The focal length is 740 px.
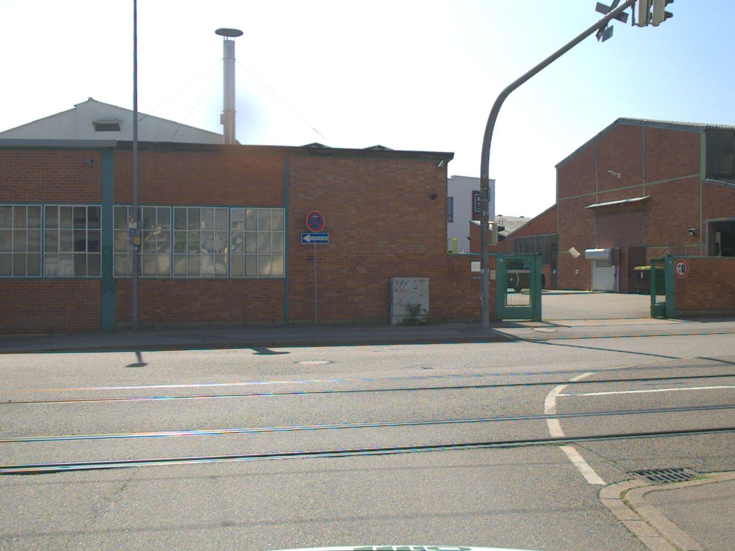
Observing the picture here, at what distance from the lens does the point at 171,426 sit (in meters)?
7.62

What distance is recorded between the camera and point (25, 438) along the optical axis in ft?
23.8

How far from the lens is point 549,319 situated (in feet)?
79.2

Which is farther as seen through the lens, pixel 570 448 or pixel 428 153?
pixel 428 153

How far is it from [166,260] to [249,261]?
93.6 inches

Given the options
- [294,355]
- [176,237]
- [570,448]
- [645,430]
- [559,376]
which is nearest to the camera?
[570,448]

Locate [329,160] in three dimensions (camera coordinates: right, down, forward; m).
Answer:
(-1.15, -3.29, 22.36)

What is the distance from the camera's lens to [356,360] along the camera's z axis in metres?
14.1

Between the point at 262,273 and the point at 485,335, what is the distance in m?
6.85

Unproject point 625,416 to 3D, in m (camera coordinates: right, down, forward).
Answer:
(2.74, 1.43, 7.84)

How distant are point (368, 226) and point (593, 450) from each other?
1654cm

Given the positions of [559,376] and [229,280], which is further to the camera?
[229,280]

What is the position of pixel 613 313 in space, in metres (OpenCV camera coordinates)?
(8.75, 1.30, 26.38)

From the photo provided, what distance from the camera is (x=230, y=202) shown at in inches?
857

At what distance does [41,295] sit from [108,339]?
2.87 meters

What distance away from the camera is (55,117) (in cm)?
3730

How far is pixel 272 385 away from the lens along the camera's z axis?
10.5 m

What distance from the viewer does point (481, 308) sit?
23.5 meters

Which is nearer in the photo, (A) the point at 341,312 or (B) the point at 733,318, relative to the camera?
(A) the point at 341,312

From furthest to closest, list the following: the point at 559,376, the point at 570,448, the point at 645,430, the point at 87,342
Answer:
1. the point at 87,342
2. the point at 559,376
3. the point at 645,430
4. the point at 570,448

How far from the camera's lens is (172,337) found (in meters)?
19.4

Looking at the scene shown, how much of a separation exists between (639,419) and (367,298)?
15.3 metres

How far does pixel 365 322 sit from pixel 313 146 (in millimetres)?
5910
